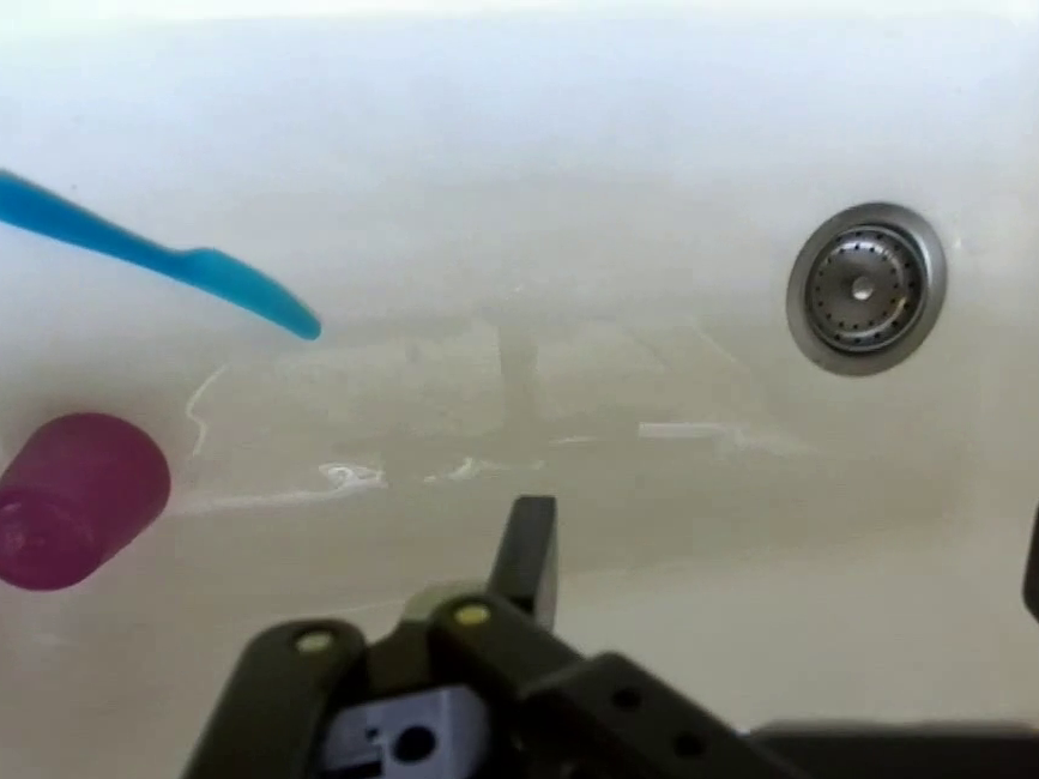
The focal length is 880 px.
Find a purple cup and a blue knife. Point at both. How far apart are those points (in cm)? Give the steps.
Purple cup: at (70, 502), depth ≈ 42.5 cm
Blue knife: at (148, 253), depth ≈ 46.7 cm
Difference in the image plane ≈ 13.0 cm
Depth difference = 46.7 − 42.5 = 4.2 cm
Total distance = √(difference in the image plane² + depth difference²) = √(13.0² + 4.2²) = 13.7 cm
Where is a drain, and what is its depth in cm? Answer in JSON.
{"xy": [865, 288], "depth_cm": 57.6}
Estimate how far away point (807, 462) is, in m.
0.60
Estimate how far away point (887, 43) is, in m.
0.51
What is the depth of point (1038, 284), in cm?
57.6
